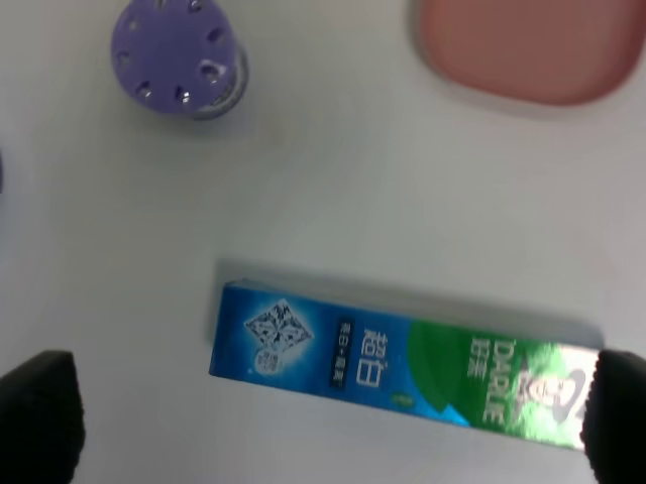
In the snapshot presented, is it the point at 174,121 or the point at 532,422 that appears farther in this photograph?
the point at 174,121

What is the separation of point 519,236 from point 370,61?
153 mm

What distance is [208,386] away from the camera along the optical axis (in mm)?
420

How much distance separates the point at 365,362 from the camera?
366mm

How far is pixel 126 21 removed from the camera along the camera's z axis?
36.8cm

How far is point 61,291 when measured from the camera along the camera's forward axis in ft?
1.438

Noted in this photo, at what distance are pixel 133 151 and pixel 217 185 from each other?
0.067 meters

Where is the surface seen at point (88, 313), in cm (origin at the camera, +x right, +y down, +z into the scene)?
(-16.5, 4.8, 43.5)

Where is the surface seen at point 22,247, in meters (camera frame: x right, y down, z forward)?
(-0.216, 0.001, 0.444)

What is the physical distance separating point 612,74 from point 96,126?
1.144 ft

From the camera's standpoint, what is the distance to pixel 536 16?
1.291 feet

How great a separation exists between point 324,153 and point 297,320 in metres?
0.118

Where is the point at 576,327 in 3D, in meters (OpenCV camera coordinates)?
(0.161, 0.051, 0.386)

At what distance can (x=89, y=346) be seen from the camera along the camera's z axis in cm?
43.3

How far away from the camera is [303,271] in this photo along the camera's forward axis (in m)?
0.414

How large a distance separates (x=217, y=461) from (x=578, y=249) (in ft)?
0.905

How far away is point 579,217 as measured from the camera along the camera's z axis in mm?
388

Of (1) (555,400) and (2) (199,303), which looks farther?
(2) (199,303)

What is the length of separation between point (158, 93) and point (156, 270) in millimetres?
127

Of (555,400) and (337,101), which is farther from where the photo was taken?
(337,101)

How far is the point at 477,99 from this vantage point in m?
0.400
